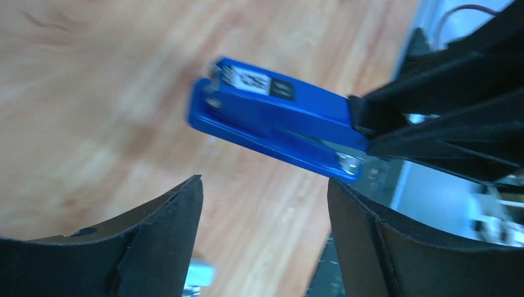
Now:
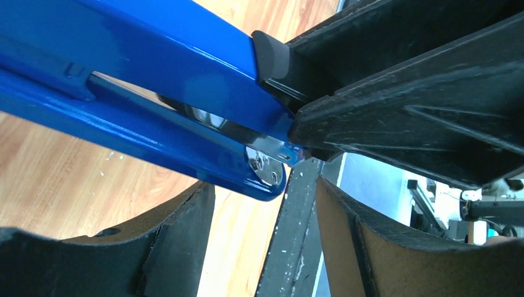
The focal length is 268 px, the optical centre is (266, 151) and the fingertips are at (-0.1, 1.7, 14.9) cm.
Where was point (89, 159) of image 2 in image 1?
[195, 146]
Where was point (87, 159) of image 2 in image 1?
[194, 147]
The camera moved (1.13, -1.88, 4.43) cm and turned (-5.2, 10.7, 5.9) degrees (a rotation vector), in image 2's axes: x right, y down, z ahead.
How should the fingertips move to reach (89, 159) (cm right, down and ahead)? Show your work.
In image 1: (195, 146)
Lens distortion: small
Without the rotation = (195, 146) rotated by (5.2, -10.7, -5.9) degrees = (136, 131)
Shift in x = 136 − 89 = 47 px
Pixels from centre = 136 − 266 = -130 px
Depth = (focal length × move right − pixels from centre × move ahead) ÷ shift = (268 × 1.13 − (-130) × 4.43) ÷ 47 = (302.84 − (-575.9)) ÷ 47 = 878.74 ÷ 47 = 18.7 cm
Right of the camera ≈ -12.5 cm
Down from the camera ≈ 0.6 cm
Offset = (right, down, depth) − fingertips = (-12.5, 0.6, 18.7) − (-0.1, 1.7, 14.9) = (-12.4, -1.1, 3.8) cm
If I closed now, would that point be between the fingertips? no
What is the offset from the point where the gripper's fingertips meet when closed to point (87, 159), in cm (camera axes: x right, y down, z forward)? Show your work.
In image 1: (194, 147)
Lens distortion: small
Without the rotation = (194, 147) rotated by (5.2, -10.7, -5.9) degrees = (135, 132)
Shift in x = 135 − 87 = 48 px
Pixels from centre = 135 − 266 = -131 px
Depth = (focal length × move right − pixels from centre × move ahead) ÷ shift = (268 × 1.13 − (-131) × 4.43) ÷ 48 = (302.84 − (-580.33)) ÷ 48 = 883.17 ÷ 48 = 18.4 cm
Right of the camera ≈ -12.5 cm
Down from the camera ≈ 0.6 cm
Offset = (right, down, depth) − fingertips = (-12.5, 0.6, 18.4) − (-0.1, 1.7, 14.9) = (-12.4, -1.1, 3.5) cm
If I closed now, would that point be between the fingertips? no
